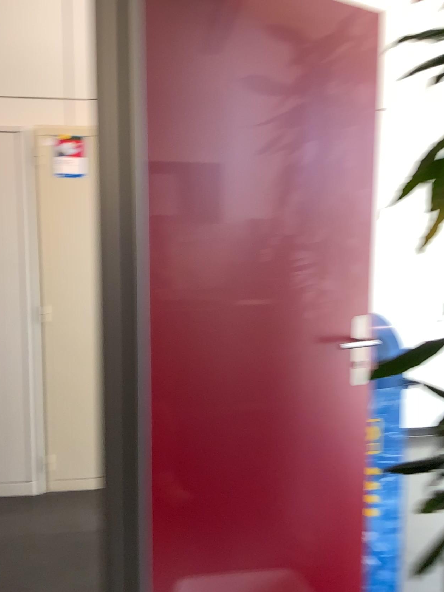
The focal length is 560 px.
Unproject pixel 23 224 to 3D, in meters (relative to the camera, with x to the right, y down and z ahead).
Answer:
(-1.00, -0.36, 2.82)

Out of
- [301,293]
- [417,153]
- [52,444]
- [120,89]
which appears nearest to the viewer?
[120,89]

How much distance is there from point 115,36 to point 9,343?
2.05 m

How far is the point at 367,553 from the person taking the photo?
203cm

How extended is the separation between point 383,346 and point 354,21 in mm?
1100

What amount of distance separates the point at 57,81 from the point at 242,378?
239 centimetres

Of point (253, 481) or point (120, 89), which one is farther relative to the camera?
point (253, 481)

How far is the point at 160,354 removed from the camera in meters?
1.49

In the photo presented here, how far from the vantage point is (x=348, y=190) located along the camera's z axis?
1.77 metres

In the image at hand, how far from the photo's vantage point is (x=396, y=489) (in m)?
2.08

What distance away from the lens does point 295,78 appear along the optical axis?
5.30 feet

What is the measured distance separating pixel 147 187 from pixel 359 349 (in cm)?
90

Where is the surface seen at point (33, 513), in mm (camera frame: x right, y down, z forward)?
(-917, 1058, 2776)

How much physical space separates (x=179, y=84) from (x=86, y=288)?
171 centimetres

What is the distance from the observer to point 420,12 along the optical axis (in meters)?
3.33

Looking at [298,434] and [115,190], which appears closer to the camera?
[115,190]

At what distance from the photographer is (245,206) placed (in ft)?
5.16

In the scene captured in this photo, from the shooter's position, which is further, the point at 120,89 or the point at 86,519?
the point at 86,519

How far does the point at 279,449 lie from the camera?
68.3 inches

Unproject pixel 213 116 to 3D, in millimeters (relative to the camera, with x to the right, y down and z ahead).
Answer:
(-22, -479, 1491)

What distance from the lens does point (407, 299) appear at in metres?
3.63

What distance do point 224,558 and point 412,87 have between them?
307 cm

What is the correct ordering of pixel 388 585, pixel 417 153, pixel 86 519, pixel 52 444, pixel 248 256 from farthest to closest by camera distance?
pixel 417 153 > pixel 52 444 > pixel 86 519 > pixel 388 585 > pixel 248 256
